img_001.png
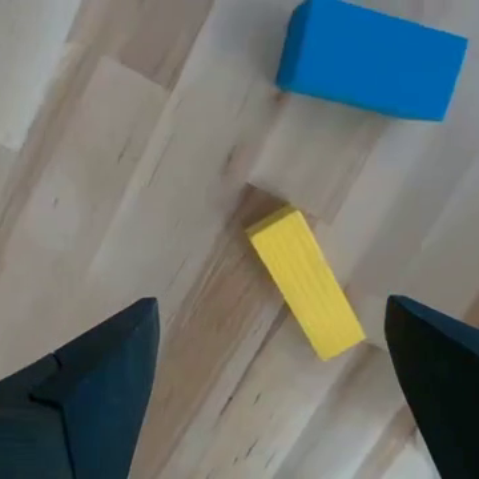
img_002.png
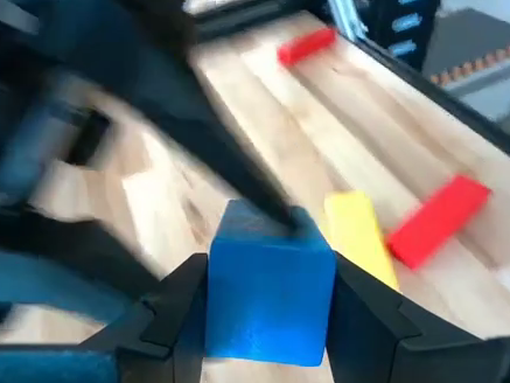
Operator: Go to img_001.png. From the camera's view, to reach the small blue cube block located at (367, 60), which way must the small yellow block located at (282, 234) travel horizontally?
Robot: right
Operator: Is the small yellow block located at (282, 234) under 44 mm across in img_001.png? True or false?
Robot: true
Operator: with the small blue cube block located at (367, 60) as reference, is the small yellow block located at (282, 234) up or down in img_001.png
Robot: down
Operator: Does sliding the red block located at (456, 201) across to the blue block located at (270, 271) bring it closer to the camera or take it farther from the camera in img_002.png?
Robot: closer
